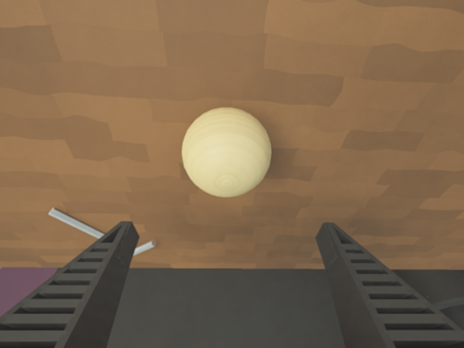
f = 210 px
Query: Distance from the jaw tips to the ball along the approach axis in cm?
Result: Around 0.6 cm
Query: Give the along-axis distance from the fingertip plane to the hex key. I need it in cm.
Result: Around 3.8 cm
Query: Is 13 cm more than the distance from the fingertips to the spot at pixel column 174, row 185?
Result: Yes
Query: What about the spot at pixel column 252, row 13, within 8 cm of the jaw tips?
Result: No
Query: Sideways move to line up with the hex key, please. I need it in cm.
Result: Left by 11.4 cm
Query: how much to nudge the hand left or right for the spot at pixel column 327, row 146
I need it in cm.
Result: Right by 6.0 cm
